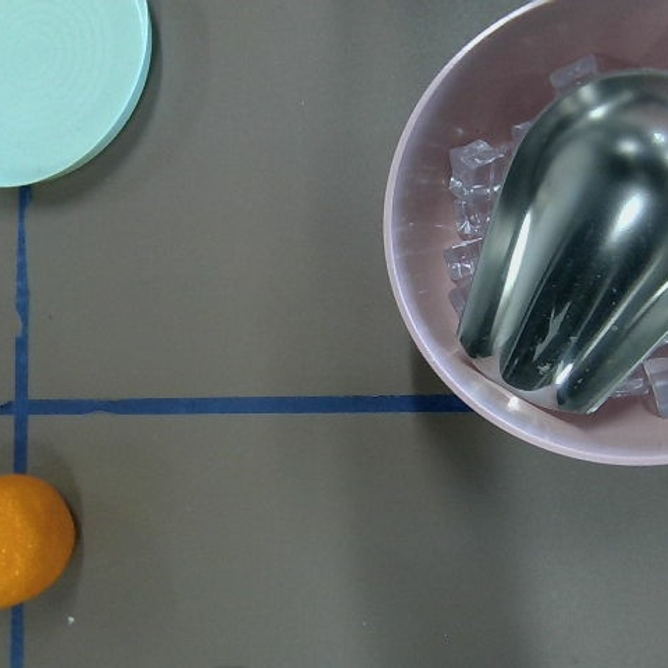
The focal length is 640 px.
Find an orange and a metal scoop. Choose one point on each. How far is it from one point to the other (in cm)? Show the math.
Orange: pixel (6, 525), depth ≈ 35.3 cm
Metal scoop: pixel (628, 202), depth ≈ 26.7 cm
Gap in the image plane ≈ 34.9 cm
Depth gap = 35.3 - 26.7 = 8.6 cm
Total distance = √(gap in the image plane² + depth gap²) = √(34.9² + 8.6²) = 35.9 cm
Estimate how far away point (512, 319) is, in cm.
28.7
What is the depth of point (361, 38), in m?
0.384
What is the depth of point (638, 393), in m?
0.298
